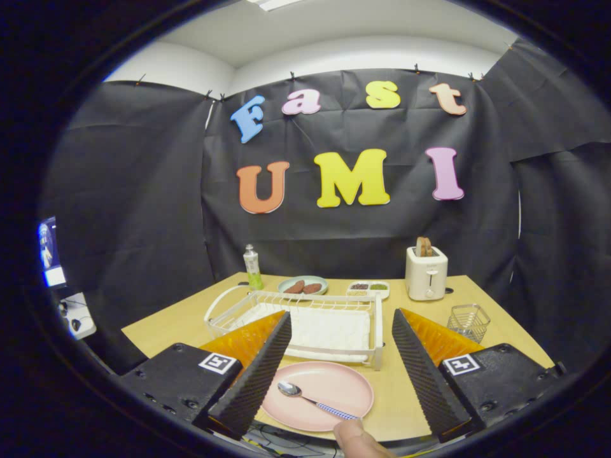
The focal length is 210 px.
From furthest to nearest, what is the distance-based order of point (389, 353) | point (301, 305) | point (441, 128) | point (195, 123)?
point (195, 123)
point (441, 128)
point (301, 305)
point (389, 353)

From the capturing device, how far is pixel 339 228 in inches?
35.74

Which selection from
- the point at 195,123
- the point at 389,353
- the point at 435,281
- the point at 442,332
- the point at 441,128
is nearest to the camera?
the point at 442,332

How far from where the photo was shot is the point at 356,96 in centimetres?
82.1

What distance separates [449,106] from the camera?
0.66 m

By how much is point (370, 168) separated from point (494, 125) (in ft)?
2.63

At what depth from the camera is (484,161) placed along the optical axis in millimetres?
649

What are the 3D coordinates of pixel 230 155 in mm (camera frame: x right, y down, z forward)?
(-451, -479, 1061)

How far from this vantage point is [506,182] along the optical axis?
0.61 metres

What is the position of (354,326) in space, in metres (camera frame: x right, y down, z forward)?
(0.114, 0.287, 0.462)

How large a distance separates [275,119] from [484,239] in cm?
128.8

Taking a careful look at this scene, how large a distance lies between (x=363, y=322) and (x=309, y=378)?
0.816 ft

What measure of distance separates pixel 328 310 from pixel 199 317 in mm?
432

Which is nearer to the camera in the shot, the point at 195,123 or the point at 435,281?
the point at 435,281

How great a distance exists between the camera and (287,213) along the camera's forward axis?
3.209 feet

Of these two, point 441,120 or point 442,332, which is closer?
point 442,332

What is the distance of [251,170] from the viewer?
1.02 m

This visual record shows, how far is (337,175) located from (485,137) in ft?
2.72

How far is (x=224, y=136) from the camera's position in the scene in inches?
41.35

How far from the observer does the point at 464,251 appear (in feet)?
2.39

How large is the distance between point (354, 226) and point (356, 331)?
0.55m

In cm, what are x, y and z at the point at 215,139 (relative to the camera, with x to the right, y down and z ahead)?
(-57.9, -61.2, 104.7)
